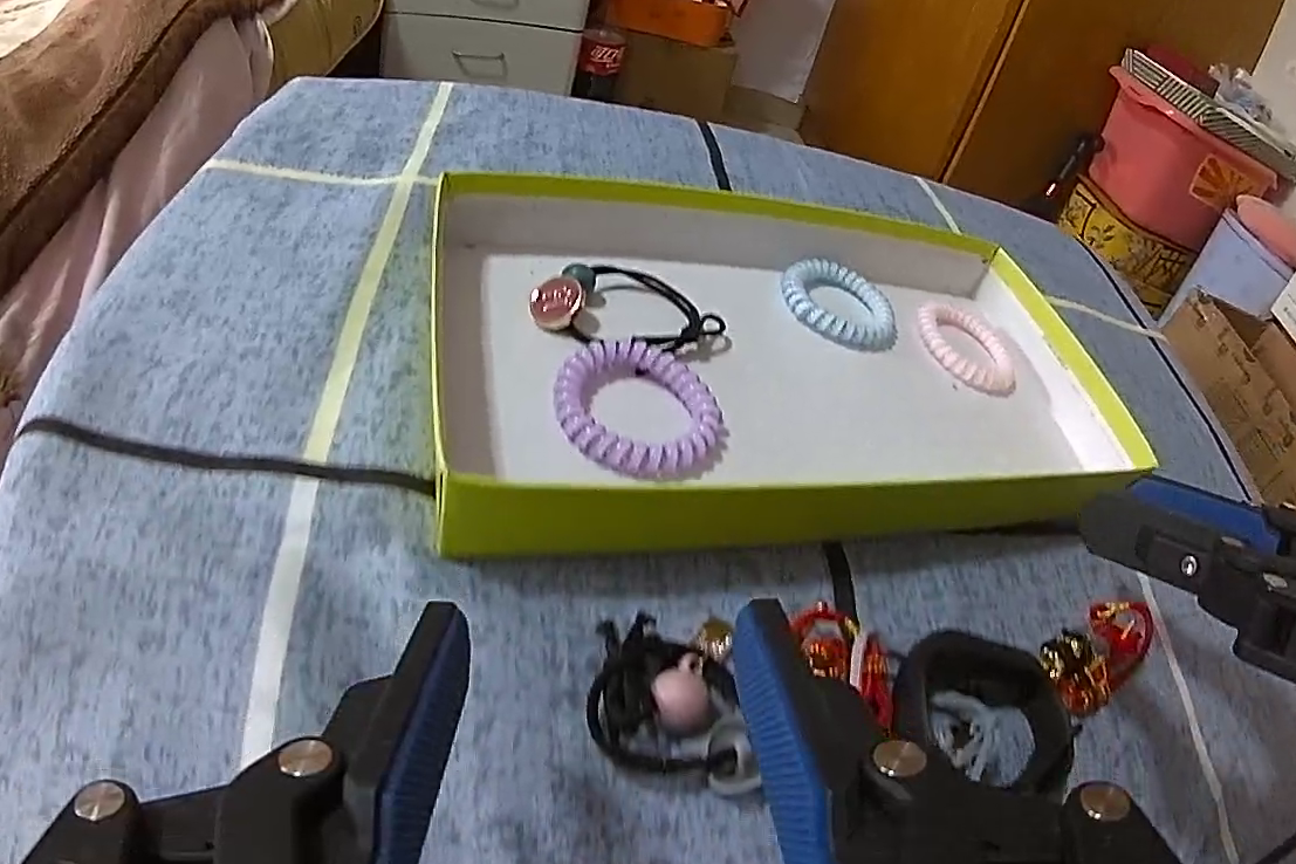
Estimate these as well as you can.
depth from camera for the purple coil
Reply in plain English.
That's 9.4 inches.
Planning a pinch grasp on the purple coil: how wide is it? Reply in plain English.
2.2 inches or so.
